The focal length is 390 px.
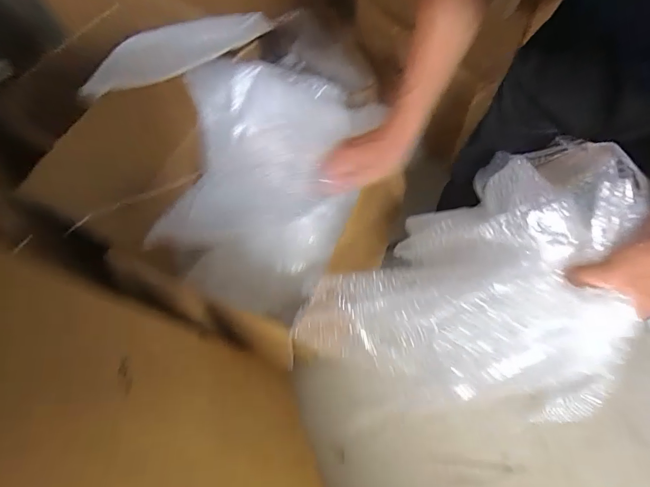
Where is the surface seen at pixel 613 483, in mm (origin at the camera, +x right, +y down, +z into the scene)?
(744, 618, 1006)

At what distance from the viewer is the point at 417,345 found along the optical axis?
0.549m

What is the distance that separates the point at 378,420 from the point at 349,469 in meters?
0.147

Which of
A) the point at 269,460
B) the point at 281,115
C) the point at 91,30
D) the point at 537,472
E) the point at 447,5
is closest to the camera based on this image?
the point at 447,5

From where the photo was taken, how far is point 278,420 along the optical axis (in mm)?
832

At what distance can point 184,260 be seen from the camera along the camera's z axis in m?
0.934

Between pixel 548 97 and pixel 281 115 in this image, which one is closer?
pixel 548 97

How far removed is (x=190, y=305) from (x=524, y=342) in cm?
71.2

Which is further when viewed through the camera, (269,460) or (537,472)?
(537,472)

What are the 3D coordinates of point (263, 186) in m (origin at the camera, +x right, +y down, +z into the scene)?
(-0.160, -0.149, 1.014)

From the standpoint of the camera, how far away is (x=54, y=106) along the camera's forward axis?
3.495ft

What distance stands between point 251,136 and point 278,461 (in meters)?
0.751

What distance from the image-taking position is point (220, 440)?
0.705 m

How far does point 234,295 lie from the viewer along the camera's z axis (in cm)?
95.8

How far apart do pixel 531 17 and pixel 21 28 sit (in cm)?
130.5

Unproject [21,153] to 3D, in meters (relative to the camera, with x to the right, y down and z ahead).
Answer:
(-0.738, -0.219, 0.949)

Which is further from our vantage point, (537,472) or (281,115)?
(537,472)

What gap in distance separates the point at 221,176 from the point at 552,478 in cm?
119.2

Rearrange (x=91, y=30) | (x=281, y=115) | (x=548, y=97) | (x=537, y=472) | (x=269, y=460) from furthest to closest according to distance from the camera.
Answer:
(x=91, y=30) → (x=537, y=472) → (x=281, y=115) → (x=269, y=460) → (x=548, y=97)

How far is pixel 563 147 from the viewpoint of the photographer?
55.3cm

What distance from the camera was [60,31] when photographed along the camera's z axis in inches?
45.80

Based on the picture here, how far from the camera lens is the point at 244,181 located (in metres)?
1.008

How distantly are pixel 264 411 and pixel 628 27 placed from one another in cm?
84.9
